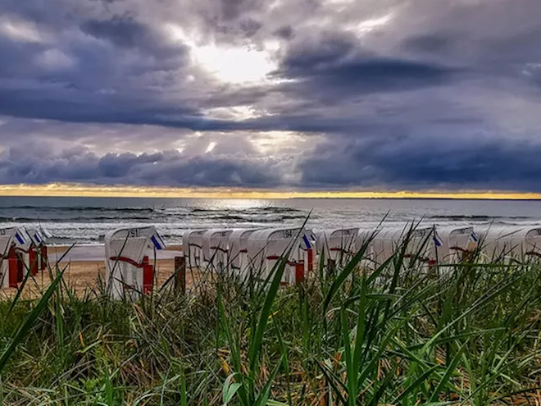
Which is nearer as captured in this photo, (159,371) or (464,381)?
(464,381)

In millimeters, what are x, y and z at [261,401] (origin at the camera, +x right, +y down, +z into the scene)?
(-25, 468, 1337)

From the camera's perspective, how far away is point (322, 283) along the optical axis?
3.13 m

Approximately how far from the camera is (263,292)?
2.91 metres

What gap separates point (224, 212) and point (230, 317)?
51.9 meters

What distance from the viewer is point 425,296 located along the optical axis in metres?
2.46

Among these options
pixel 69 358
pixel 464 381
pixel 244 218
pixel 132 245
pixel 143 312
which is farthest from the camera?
pixel 244 218

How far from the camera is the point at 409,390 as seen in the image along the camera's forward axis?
167cm

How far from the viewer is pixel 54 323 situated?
331 cm

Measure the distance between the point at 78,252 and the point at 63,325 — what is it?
21460 mm

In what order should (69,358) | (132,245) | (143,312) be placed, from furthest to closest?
1. (132,245)
2. (143,312)
3. (69,358)

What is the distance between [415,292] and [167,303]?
5.91ft

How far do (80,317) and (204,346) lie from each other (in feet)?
3.23

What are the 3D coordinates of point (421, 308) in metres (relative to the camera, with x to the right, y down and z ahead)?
(0.62, 0.45, 2.53)

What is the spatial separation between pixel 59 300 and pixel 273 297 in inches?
66.5

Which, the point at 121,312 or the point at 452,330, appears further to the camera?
the point at 121,312

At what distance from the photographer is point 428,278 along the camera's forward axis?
273cm

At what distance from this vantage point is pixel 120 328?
3.30 meters

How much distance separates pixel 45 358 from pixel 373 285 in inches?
65.6

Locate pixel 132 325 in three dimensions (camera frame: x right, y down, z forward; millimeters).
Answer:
(-777, 688, 3060)

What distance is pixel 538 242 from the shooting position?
12928 millimetres

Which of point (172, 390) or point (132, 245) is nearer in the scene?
point (172, 390)

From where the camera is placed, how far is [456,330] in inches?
92.9
